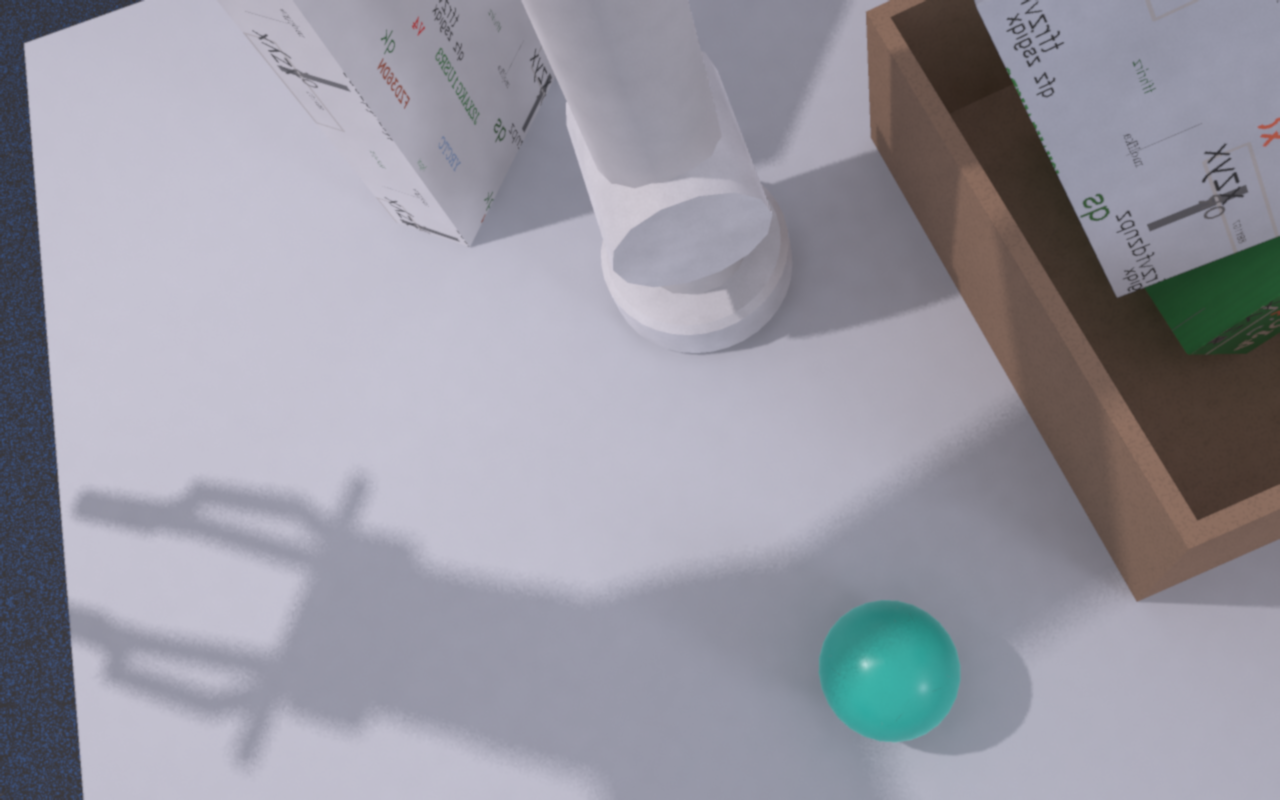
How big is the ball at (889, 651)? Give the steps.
Actual size ≈ 6.4 cm
Edges: (889, 600), (889, 741)
Apparent size = 741 − 600 = 141 px
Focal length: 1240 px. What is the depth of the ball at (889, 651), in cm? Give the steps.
Distance = focal length × actual size ÷ apparent size = 1240 × 6.4 ÷ 141 = 56.3 cm
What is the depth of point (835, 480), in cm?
66.7
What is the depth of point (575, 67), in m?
0.488
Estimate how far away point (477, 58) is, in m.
0.693
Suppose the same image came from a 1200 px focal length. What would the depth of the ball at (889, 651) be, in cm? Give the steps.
Distance = focal length × actual size ÷ apparent size = 1200 × 6.4 ÷ 141 = 54.5 cm
